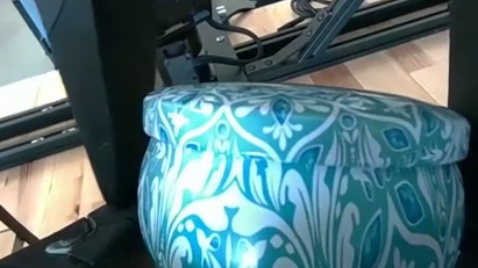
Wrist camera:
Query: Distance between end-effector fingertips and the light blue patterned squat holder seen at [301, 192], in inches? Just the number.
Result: 2.0
